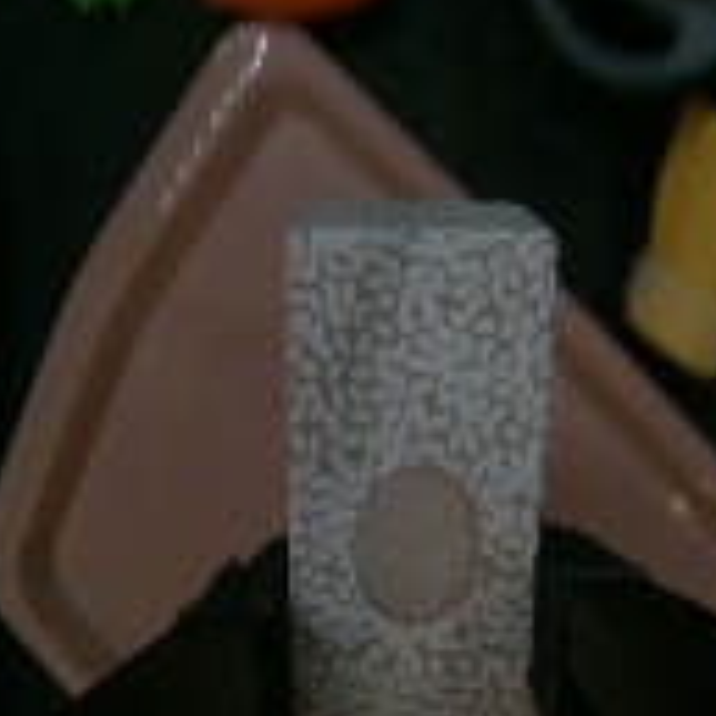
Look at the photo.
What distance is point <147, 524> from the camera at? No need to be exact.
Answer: Its depth is about 25 centimetres.
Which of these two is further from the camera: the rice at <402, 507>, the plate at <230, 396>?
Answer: The plate is deeper.
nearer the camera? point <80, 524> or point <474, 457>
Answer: Looks like point <474, 457>.
